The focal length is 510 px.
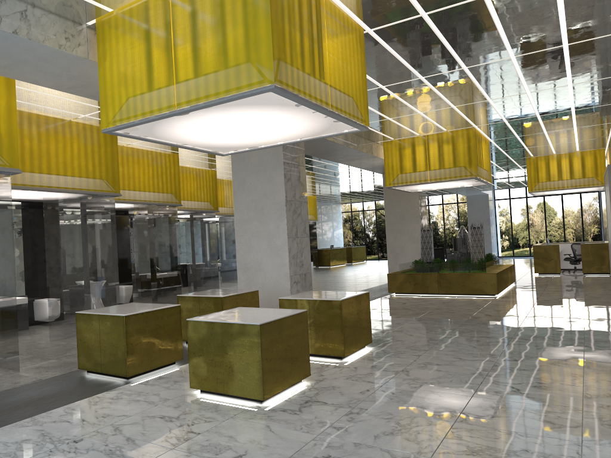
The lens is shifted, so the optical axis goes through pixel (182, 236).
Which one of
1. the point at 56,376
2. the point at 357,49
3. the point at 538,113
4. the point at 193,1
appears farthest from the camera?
the point at 538,113

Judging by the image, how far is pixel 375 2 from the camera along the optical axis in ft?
25.9

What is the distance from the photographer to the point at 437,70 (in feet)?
37.1

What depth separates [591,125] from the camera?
718 inches

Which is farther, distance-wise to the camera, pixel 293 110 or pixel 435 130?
pixel 435 130

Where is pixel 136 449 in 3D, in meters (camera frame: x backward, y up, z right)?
(-5.74, -2.40, -0.51)

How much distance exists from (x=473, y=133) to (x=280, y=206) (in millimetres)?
8935

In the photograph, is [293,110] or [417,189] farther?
[417,189]

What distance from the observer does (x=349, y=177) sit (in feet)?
99.0

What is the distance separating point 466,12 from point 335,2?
2.38 m

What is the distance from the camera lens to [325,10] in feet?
24.7

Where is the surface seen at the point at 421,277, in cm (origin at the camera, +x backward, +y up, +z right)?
(-1900, -150, 894)

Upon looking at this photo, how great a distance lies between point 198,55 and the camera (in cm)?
684

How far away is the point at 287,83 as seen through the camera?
21.1ft

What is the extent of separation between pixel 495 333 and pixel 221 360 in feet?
24.8

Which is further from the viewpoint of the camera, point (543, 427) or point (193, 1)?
point (193, 1)

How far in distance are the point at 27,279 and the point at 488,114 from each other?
601 inches

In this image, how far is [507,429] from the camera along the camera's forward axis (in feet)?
19.1

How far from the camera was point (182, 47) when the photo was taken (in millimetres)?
7008

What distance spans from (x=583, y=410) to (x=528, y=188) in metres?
23.4

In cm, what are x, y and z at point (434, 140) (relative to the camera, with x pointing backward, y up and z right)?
(-1833, 347, 912)

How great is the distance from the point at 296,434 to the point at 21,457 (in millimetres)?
3155

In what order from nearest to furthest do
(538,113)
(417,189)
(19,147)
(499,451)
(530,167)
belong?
(499,451) < (19,147) < (538,113) < (417,189) < (530,167)
